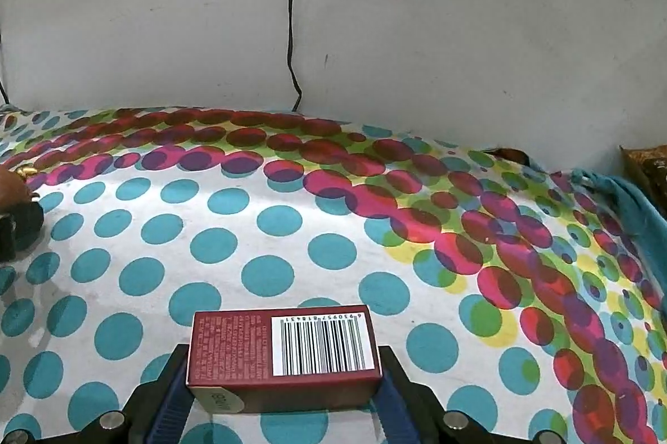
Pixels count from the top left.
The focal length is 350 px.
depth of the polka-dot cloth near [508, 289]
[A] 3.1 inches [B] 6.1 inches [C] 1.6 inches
[B] 6.1 inches
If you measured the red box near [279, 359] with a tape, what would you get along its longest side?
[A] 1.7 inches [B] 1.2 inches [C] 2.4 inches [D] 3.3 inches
[C] 2.4 inches
